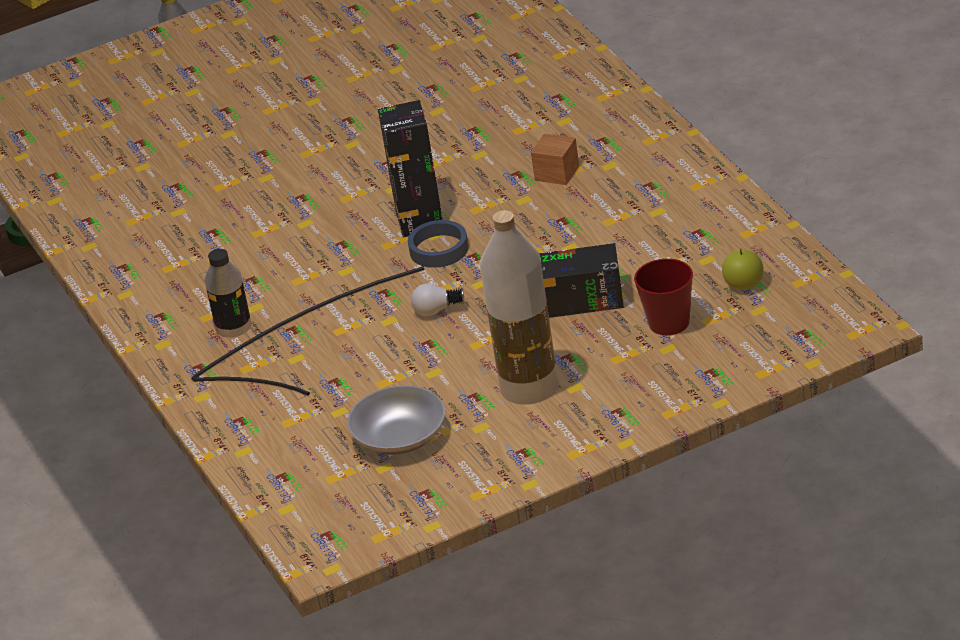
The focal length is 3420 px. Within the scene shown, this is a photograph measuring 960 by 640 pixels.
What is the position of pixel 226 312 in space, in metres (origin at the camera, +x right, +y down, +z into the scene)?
(-0.388, -0.011, 5.234)

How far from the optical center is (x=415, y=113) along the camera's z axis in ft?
17.466

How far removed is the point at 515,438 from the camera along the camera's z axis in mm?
4980

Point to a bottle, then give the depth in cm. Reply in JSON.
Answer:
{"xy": [518, 315], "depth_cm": 494.0}

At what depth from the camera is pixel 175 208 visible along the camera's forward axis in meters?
5.562

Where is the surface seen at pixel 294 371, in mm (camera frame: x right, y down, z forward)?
(-281, 78, 5175)

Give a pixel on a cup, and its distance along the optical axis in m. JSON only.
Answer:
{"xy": [665, 294], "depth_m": 5.064}

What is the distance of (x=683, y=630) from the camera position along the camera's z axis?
5.611 m

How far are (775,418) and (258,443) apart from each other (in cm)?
128.4

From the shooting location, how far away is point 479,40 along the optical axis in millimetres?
5846

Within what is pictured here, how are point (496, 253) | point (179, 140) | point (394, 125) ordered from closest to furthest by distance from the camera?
point (496, 253) < point (394, 125) < point (179, 140)

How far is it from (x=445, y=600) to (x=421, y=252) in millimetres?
708

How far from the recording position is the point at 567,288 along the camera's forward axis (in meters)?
5.167

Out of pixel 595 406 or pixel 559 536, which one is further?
pixel 559 536

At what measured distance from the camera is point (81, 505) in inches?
238.98

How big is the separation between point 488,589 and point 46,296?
50.89 inches

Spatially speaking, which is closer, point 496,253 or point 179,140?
point 496,253

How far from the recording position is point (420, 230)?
17.672 feet

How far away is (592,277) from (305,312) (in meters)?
0.460
